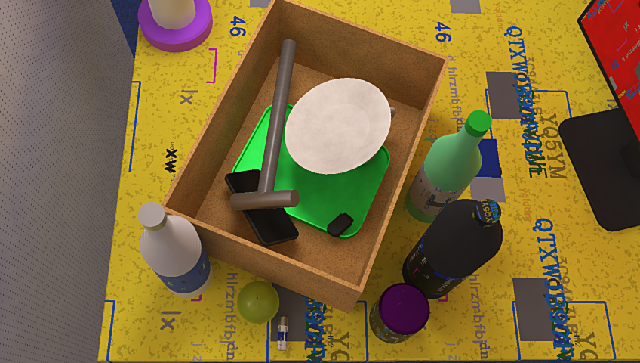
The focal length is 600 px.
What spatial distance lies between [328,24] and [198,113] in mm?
283

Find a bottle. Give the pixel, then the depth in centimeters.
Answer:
(174, 252), 76.0 centimeters

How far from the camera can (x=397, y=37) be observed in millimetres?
1161

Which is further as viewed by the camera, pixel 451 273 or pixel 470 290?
pixel 470 290

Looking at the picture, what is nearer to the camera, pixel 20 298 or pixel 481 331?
pixel 481 331

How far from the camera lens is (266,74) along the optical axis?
1.093 metres

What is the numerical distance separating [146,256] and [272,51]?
1.536ft

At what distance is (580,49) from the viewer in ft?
3.854

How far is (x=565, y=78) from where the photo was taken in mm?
1148

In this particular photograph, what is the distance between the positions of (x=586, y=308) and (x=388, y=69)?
20.16 inches

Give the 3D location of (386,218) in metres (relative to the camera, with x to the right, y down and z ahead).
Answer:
(0.092, 0.052, 0.841)

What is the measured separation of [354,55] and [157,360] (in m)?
0.586

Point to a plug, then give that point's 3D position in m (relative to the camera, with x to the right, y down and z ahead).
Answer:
(340,224), at (0.033, 0.071, 0.984)

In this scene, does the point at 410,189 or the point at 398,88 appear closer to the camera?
the point at 410,189

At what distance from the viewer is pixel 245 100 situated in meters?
1.027

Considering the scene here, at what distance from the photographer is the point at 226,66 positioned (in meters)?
1.115

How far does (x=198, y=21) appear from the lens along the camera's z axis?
1106 millimetres

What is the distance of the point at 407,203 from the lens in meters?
1.017

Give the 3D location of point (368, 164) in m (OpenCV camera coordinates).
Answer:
(0.085, -0.030, 1.051)
